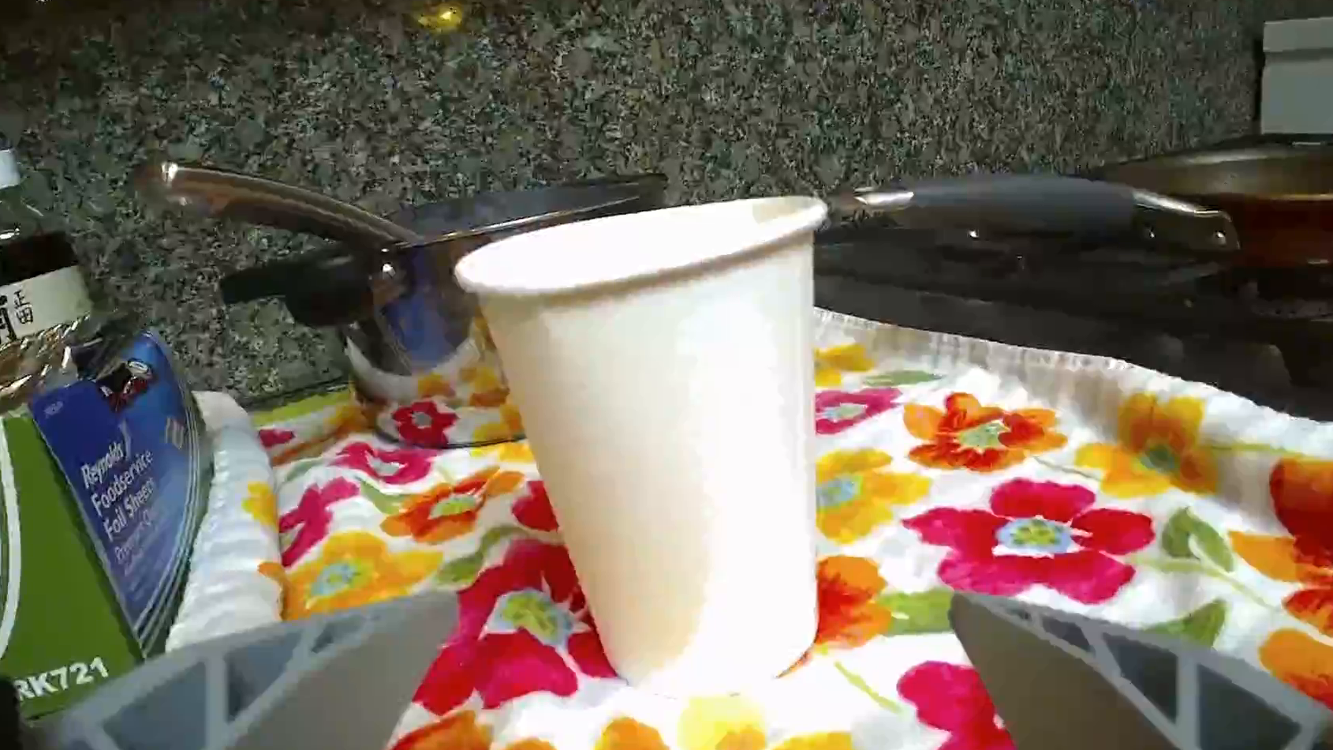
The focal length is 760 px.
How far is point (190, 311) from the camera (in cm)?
51.9
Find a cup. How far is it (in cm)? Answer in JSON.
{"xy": [665, 442], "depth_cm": 15.1}
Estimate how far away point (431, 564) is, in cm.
26.8
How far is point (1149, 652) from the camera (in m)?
0.079
